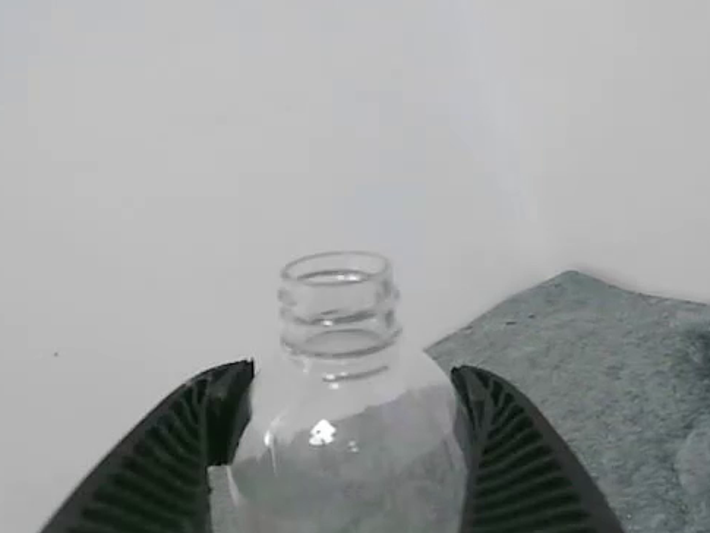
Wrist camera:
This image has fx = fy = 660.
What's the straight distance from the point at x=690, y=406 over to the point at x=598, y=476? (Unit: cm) Somewhere around 8.0 cm.
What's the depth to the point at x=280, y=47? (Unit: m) Close to 0.512 m.
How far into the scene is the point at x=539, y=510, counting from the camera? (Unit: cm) Approximately 8.8 cm.
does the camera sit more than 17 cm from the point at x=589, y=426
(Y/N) Y
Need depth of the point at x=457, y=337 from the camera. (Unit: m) It's about 0.594 m away.
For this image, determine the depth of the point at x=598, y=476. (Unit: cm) Roughly 36.8 cm.
